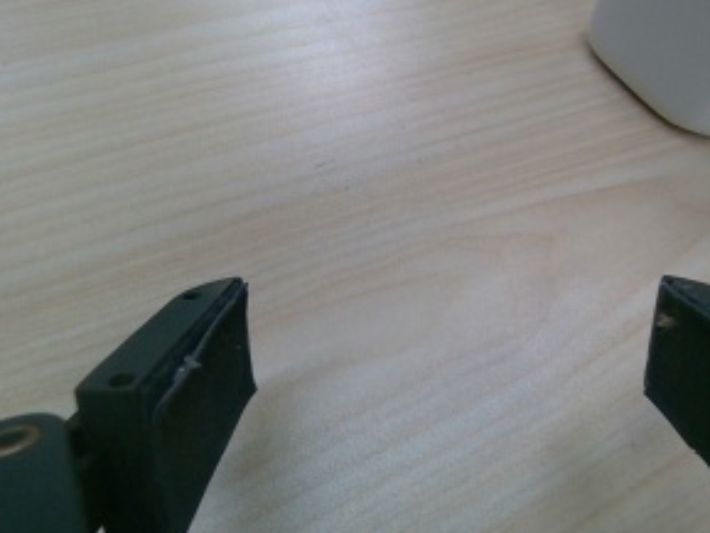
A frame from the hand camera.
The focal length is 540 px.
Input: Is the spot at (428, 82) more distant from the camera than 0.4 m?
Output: Nope
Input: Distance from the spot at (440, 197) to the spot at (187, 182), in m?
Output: Around 0.072 m
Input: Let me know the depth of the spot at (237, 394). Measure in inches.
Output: Around 3.6 in
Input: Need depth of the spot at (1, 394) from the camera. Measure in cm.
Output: Around 12.4 cm
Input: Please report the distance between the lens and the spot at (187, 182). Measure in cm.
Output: Around 15.5 cm
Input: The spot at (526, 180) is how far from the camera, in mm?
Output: Around 156 mm
